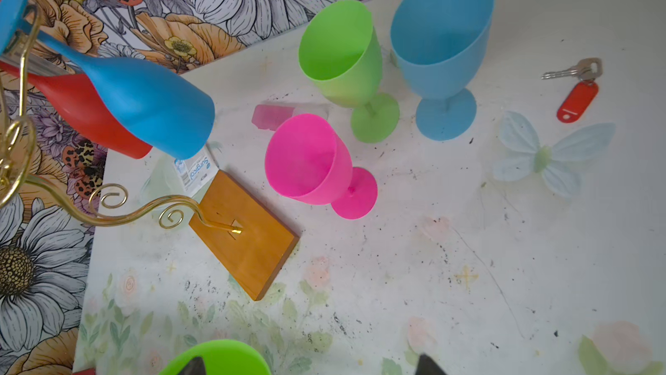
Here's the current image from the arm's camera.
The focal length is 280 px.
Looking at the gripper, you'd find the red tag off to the right in this shot.
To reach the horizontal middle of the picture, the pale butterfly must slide left.
